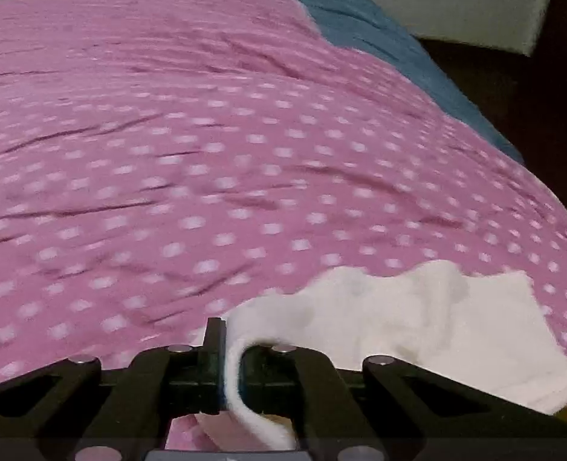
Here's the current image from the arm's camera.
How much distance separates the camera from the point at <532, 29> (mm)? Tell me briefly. The point at <532, 29> is at a depth of 2341 mm.
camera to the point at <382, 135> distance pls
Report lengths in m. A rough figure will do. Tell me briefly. The point at <382, 135> appears at a camera distance of 0.40 m.
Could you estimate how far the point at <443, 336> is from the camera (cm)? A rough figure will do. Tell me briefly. The camera sees the point at <443, 336> at a depth of 28 cm.
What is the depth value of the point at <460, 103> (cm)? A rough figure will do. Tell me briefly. The distance between the lens and the point at <460, 103> is 73 cm.
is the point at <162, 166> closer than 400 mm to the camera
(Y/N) Y
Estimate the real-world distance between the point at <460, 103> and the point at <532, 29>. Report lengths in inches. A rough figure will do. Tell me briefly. The point at <532, 29> lies at a distance from the point at <460, 103> of about 91 in.
